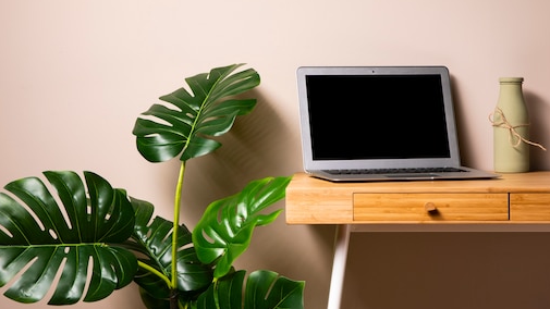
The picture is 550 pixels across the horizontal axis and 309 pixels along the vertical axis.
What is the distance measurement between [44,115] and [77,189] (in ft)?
1.80

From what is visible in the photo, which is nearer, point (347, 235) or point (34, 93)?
point (347, 235)

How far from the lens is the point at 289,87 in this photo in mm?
1992

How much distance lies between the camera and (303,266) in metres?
2.02

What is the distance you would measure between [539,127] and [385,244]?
54 cm

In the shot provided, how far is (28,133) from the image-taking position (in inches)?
81.2

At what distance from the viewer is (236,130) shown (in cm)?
203

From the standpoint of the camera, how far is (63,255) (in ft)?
5.04

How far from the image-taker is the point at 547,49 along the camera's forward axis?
1.93m

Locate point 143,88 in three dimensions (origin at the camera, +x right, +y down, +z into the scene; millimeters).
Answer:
(-379, -189, 2027)

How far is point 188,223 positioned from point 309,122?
0.49 meters

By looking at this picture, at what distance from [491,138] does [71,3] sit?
1.25 metres

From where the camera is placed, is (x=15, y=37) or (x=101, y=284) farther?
(x=15, y=37)

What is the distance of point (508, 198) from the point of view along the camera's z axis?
1.52 m

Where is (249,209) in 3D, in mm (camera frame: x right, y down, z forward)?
(-59, 131, 1675)

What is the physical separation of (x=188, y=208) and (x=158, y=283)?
321 mm

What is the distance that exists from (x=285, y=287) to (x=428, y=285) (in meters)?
0.58

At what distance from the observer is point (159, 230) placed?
1824 millimetres

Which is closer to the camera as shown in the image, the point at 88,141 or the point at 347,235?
the point at 347,235

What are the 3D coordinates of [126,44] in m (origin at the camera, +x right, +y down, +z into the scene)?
(-0.42, -0.32, 2.02)

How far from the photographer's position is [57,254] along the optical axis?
60.3 inches
